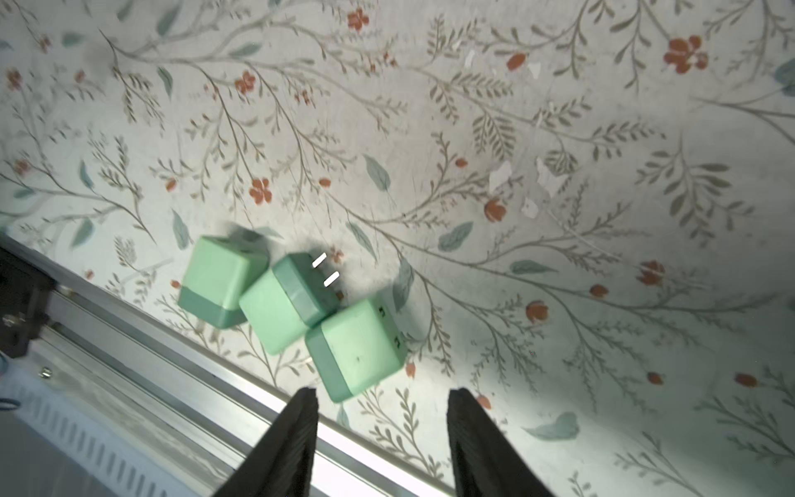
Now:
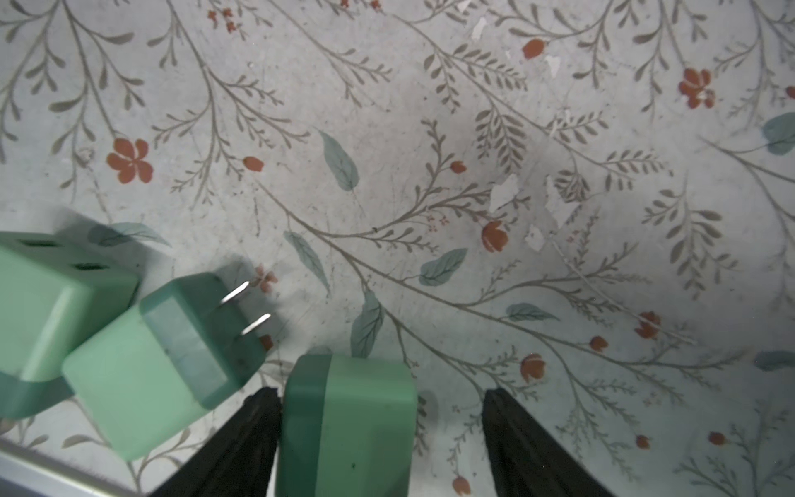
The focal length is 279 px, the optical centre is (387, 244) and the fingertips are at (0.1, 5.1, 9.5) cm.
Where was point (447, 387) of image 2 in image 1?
[465, 325]
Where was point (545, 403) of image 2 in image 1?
[551, 340]
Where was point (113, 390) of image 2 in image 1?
[262, 314]
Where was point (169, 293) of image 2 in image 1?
[285, 261]
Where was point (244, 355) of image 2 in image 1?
[325, 296]
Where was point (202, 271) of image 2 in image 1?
[301, 251]
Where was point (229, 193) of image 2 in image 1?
[312, 202]
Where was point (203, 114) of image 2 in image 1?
[296, 157]
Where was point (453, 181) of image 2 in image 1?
[458, 173]
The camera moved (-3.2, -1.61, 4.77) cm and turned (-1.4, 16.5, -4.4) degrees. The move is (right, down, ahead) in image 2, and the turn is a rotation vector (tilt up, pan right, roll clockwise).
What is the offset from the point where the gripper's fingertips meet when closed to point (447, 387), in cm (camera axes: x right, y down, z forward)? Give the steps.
Match in image 1: (465, 325)
Lens distortion: small
Without the rotation = (465, 325) rotated by (1.4, -16.5, 4.4) degrees = (377, 318)
Parallax in x = 377 − 447 = -70 px
Pixels from centre = 377 − 387 = -10 px
Depth = (focal length × move right − pixels from centre × move ahead) ÷ parallax = (279 × (-3.2) − (-10) × 4.77) ÷ (-70) = (-892.8 − (-47.7)) ÷ (-70) = -845.1 ÷ (-70) = 12.1 cm
Right of the camera ≈ 2.6 cm
Down from the camera ≈ 5.8 cm
Offset = (right, down, depth) − fingertips = (2.6, 5.8, 12.1) − (0.1, 5.1, 9.5) = (2.5, 0.7, 2.6) cm
Between the fingers? no
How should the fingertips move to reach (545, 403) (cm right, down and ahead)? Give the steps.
Match in image 1: (551, 340)
Lens distortion: small
Without the rotation = (551, 340) rotated by (1.4, -16.5, 4.4) degrees = (449, 330)
Parallax in x = 449 − 545 = -96 px
Pixels from centre = 449 − 387 = 62 px
Depth = (focal length × move right − pixels from centre × move ahead) ÷ parallax = (279 × (-3.2) − 62 × 4.77) ÷ (-96) = (-892.8 − 295.74) ÷ (-96) = -1188.54 ÷ (-96) = 12.4 cm
Right of the camera ≈ 7.1 cm
Down from the camera ≈ 6.6 cm
Offset = (right, down, depth) − fingertips = (7.1, 6.6, 12.4) − (0.1, 5.1, 9.5) = (7.0, 1.5, 2.9) cm
Between the fingers? no
